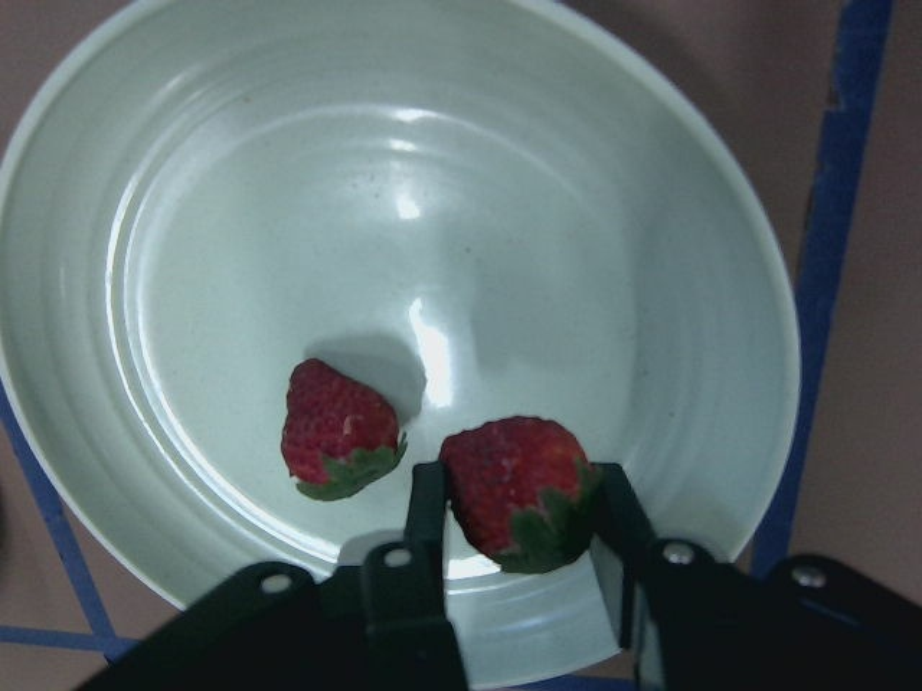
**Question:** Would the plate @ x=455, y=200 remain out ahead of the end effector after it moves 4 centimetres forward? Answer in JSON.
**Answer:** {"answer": false}

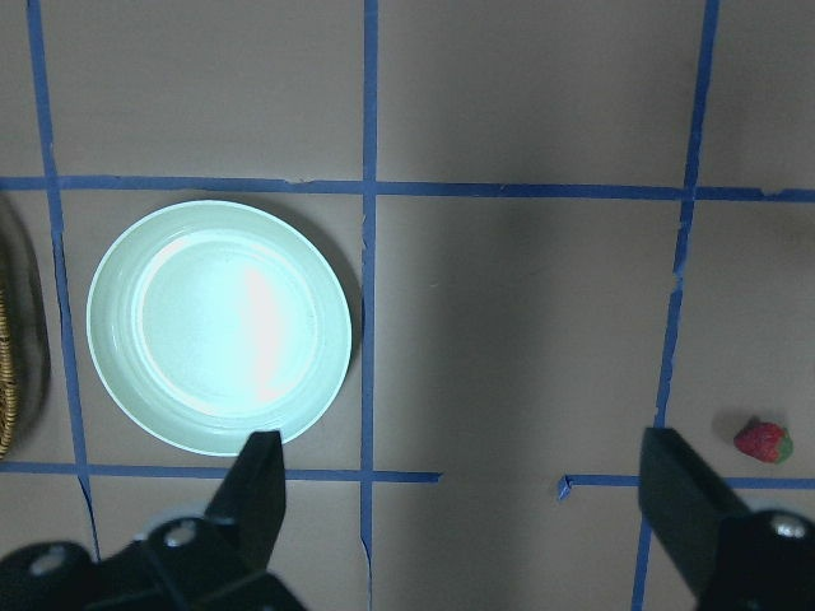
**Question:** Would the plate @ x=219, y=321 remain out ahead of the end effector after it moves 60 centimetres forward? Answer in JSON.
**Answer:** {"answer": false}

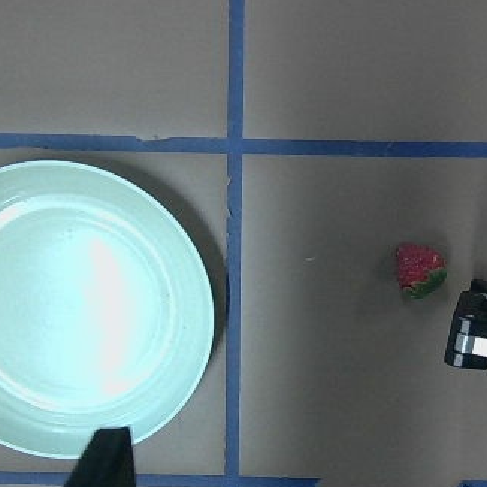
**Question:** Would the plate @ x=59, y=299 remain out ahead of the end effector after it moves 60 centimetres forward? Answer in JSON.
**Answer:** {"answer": false}

